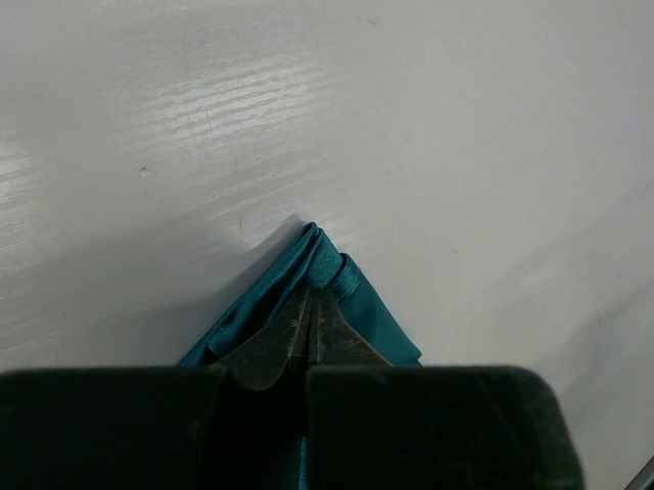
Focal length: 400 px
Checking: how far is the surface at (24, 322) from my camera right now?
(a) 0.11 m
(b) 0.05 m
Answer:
a
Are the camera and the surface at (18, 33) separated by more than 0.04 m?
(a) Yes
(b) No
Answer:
a
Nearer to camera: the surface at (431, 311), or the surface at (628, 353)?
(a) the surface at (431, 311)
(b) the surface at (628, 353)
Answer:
a
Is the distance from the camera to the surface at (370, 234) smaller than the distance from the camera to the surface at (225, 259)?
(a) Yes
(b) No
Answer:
b
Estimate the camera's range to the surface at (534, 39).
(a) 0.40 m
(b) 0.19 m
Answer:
b
